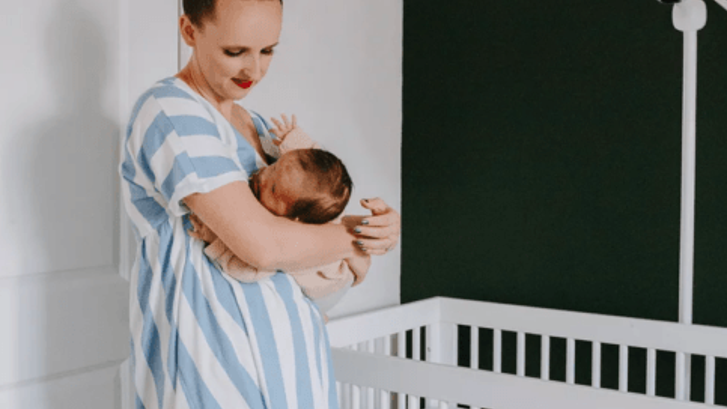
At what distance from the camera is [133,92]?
5.41 feet

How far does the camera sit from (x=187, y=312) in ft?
3.60

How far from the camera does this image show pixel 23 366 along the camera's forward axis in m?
1.48

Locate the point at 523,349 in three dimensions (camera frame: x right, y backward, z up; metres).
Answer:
(0.40, -2.16, -0.36)

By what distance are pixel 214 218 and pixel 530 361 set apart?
4.77 feet

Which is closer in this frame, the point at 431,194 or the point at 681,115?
the point at 681,115

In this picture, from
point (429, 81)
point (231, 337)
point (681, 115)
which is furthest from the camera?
point (429, 81)

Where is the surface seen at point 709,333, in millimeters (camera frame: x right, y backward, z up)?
(754, -1884, -279)

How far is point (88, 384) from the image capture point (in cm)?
160

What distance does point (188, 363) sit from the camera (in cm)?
110

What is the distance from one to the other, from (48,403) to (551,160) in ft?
4.35

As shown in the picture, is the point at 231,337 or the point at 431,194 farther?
the point at 431,194

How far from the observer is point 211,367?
1.09 meters

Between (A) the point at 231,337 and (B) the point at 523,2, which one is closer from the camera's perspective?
(A) the point at 231,337

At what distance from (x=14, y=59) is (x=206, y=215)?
0.63m

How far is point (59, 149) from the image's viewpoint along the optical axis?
60.2 inches

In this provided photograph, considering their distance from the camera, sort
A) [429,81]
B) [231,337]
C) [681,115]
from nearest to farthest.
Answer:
[231,337], [681,115], [429,81]

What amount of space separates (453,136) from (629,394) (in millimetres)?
1208

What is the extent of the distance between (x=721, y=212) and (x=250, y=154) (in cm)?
127

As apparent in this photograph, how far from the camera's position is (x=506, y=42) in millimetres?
2265

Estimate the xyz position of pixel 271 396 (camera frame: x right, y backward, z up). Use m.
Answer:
(-0.12, -1.11, -0.25)

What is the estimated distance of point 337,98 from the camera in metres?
2.21

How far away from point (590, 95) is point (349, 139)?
625 millimetres
